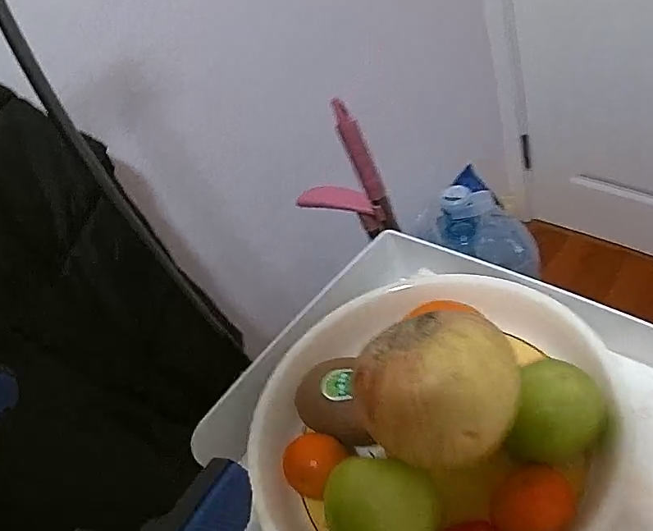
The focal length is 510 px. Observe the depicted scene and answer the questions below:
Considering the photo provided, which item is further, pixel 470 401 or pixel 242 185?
pixel 242 185

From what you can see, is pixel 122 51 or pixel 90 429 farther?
pixel 122 51

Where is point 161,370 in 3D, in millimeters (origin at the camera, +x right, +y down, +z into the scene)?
(-198, 115, 562)

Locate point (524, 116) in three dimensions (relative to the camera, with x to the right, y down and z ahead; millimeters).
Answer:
(488, -397, 1188)

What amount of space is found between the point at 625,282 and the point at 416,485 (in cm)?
119.1

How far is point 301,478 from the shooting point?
241 millimetres

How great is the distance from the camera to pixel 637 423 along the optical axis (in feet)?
0.719

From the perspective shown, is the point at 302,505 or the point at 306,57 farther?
the point at 306,57

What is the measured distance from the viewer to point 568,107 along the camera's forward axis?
3.533 ft

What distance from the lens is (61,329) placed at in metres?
0.440

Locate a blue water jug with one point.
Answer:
[481, 231]

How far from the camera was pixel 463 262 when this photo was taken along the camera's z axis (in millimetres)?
305

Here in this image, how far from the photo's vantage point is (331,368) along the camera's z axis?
0.269 meters

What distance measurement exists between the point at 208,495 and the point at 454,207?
0.804 m

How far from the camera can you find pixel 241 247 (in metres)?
0.841

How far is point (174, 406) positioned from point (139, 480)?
149 millimetres

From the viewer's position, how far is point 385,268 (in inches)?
13.63

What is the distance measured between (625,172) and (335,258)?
740 mm
